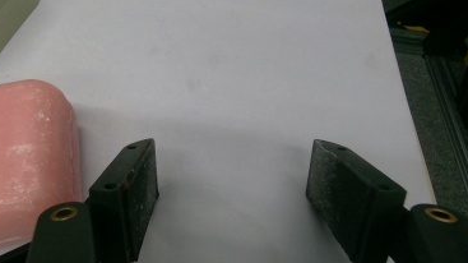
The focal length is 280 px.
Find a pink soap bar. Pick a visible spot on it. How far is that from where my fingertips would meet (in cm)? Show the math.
Where the fingertips would meet: at (231, 166), depth ≈ 11.2 cm
Pink soap bar: at (10, 175), depth ≈ 7.9 cm
Ahead = object depth - fingertip depth = 7.9 - 11.2 = -3.3 cm
Right of the fingertips ≈ -6.6 cm
Down from the fingertips ≈ 0.1 cm
Straight-line distance = √(ahead² + right² + down²) = √((-3.3)² + (-6.6)² + 0.1²) = 7.4 cm
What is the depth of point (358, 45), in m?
0.15
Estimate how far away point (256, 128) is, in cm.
12.2
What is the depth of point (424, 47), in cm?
102.6
